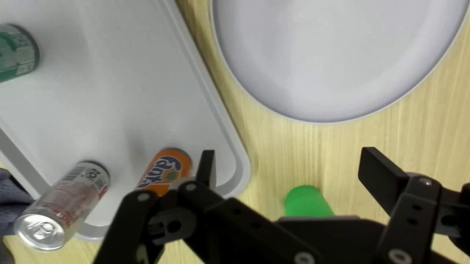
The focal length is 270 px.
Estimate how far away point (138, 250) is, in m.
0.080
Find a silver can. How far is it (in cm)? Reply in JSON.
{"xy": [67, 205], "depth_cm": 29.7}
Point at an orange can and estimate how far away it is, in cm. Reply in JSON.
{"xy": [165, 172], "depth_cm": 30.6}
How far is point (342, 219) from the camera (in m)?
0.093
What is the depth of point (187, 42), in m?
0.291
